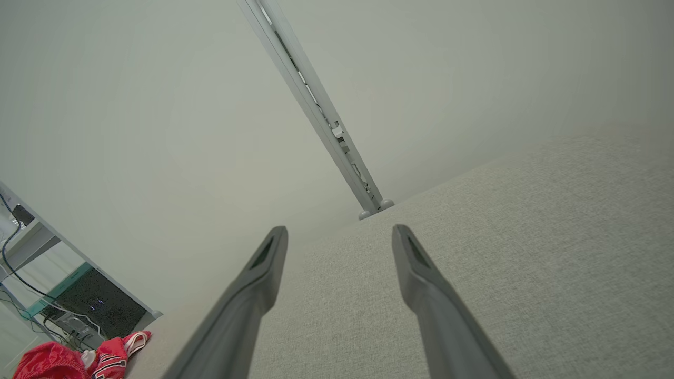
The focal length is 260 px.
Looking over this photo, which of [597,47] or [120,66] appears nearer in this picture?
[597,47]

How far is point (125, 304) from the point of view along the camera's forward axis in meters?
1.741

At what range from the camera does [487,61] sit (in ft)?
1.872

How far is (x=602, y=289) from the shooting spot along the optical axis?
182mm

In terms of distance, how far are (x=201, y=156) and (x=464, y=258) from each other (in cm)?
70.8

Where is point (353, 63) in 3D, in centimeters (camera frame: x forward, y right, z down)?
(59.5, 3.9, -33.9)

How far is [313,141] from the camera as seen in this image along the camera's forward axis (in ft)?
2.249

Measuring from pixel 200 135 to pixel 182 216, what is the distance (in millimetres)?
280

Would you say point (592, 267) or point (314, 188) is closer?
point (592, 267)

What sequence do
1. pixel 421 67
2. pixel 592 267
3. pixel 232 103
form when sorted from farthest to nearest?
pixel 232 103 → pixel 421 67 → pixel 592 267

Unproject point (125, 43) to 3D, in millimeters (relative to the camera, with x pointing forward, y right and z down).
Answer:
(592, -500, -397)

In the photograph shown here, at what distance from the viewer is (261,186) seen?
755 mm

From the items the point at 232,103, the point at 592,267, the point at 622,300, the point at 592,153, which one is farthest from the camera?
the point at 232,103

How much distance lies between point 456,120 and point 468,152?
0.094 meters

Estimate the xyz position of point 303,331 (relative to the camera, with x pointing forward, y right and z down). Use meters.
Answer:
(0.302, -0.038, 0.141)

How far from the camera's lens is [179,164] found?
2.406ft

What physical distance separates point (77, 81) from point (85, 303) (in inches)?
59.52

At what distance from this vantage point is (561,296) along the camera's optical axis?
0.193m

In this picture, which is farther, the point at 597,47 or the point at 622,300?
the point at 597,47

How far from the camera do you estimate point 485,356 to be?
0.056m

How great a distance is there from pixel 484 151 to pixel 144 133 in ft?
2.987

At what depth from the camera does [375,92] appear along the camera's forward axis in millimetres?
622

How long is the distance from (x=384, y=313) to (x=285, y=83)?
57.0cm
